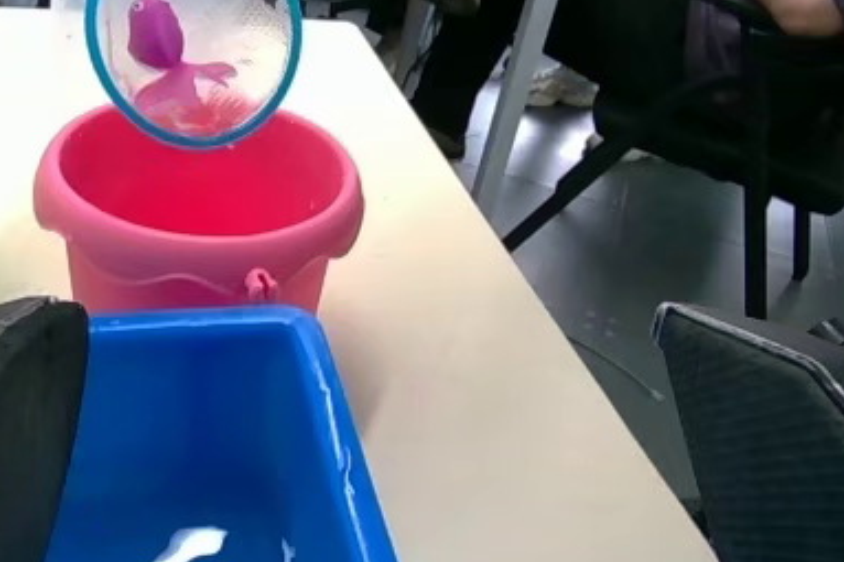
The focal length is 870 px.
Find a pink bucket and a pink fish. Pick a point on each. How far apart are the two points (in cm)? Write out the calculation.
Pink bucket: at (263, 250), depth ≈ 28.7 cm
Pink fish: at (155, 29), depth ≈ 28.3 cm
Gap across the image ≈ 8.0 cm
Depth gap = 28.7 - 28.3 = 0.4 cm
Total distance = √(gap across the image² + depth gap²) = √(8.0² + 0.4²) = 8.0 cm
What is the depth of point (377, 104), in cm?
59.6
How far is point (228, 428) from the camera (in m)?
0.262
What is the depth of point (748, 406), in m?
0.079
